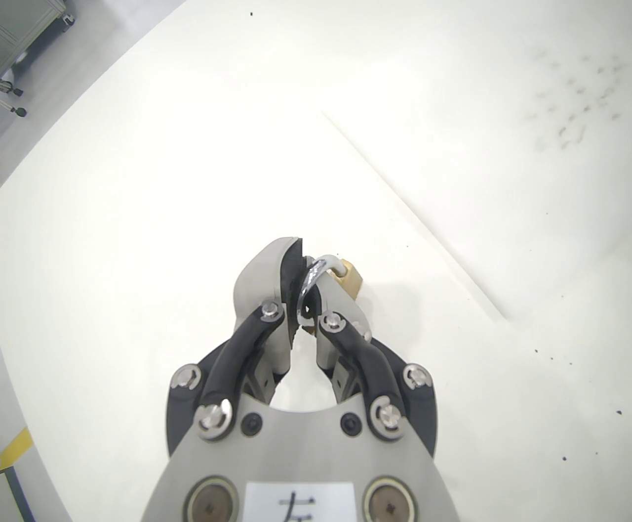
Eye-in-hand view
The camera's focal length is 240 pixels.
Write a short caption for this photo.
A robot gripper grasps a small padlock over a white tabletop.
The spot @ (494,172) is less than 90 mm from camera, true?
No.
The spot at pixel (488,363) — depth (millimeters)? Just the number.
138
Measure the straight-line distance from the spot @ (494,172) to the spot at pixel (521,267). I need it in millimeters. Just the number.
64
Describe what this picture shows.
A grey and black two-fingered robot gripper holds a brass-coloured padlock by its shiny metal shackle above a large white surface with a thin white strip and some dark specks on it.
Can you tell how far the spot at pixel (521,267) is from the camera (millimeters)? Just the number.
142
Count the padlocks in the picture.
There is one padlock.
